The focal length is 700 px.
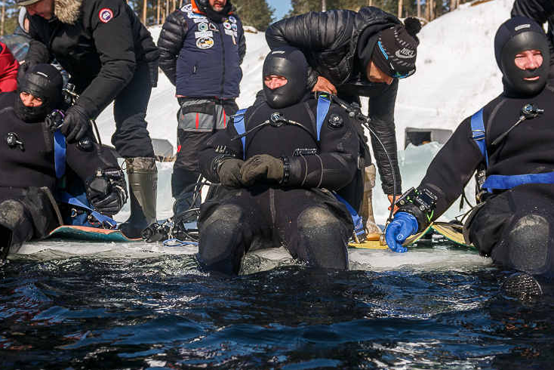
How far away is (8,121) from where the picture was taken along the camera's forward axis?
457 centimetres

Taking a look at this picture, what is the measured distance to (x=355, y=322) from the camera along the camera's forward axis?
101 inches

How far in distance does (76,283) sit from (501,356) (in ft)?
6.66

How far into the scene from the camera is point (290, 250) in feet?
12.8

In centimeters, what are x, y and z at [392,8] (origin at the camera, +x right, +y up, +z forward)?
(753, 1146, 4532)

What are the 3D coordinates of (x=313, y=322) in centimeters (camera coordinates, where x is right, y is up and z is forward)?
(14, -51, 258)

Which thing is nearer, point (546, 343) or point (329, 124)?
point (546, 343)

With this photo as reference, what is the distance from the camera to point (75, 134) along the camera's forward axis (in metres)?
4.63

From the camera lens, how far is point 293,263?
12.3 feet

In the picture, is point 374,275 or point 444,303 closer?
point 444,303

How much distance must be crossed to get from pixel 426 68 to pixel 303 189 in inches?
854

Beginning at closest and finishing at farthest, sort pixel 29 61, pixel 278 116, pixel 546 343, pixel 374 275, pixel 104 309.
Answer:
1. pixel 546 343
2. pixel 104 309
3. pixel 374 275
4. pixel 278 116
5. pixel 29 61

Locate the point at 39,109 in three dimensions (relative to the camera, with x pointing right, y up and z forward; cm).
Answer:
(-155, 49, 453)

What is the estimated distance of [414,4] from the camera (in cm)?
4527

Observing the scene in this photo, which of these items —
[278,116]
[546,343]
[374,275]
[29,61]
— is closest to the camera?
[546,343]

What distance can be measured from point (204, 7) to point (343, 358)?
4.63 metres

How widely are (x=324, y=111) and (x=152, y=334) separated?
92.1 inches

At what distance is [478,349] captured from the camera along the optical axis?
2.25 meters

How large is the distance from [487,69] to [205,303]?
2135cm

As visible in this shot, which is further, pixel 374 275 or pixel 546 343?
pixel 374 275

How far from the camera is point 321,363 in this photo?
82.5 inches

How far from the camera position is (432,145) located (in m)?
8.80

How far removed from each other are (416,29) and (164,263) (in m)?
2.68
